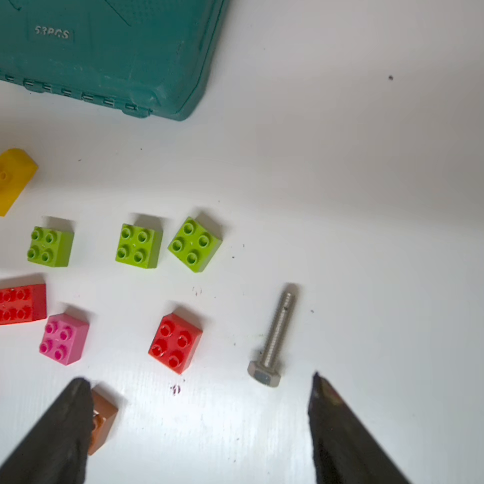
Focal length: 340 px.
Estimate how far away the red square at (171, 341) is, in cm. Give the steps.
Physical span: about 3.4 cm
Opposite edges: (155, 334), (194, 352)
Span in the image = sqrt((194 - 155)^2 + (352 - 334)^2) = 43 px
Distance from the camera = focal length * physical span / span in the image = 340 * 3.4 / 43 = 26.9 cm
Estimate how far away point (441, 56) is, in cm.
26.3
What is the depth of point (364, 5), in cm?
28.5
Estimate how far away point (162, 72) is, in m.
0.266
